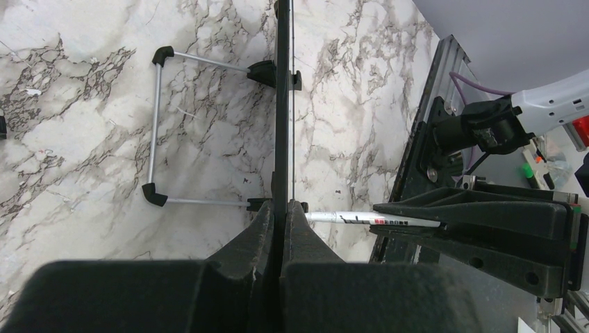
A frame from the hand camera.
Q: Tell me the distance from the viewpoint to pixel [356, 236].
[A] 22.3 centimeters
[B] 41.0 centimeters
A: B
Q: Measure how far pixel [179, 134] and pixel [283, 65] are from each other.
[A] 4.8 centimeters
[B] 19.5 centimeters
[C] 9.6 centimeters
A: B
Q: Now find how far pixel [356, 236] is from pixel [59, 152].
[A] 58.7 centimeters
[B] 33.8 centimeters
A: B
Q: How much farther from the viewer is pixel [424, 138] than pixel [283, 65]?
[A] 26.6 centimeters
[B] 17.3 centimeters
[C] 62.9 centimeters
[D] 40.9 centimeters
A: D
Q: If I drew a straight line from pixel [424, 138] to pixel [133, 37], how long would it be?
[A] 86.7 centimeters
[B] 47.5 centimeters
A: B
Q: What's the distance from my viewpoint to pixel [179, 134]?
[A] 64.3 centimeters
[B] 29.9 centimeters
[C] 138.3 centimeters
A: B
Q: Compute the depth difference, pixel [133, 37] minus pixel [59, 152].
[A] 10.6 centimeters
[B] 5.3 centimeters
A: B
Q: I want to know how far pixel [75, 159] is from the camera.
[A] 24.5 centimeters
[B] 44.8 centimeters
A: A
